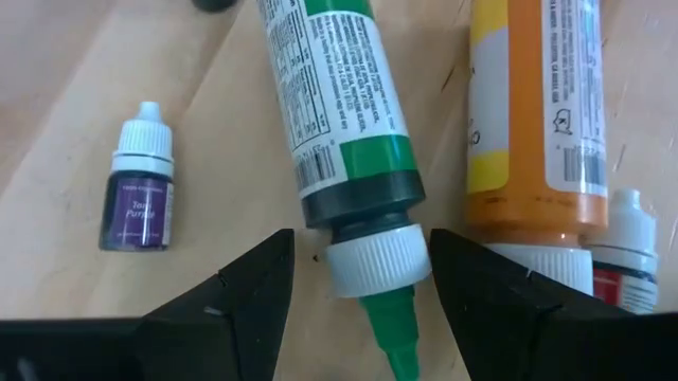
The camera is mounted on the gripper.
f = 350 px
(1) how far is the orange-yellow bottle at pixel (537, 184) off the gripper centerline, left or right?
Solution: 0.038 m to the right.
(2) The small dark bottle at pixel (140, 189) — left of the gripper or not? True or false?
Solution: True.
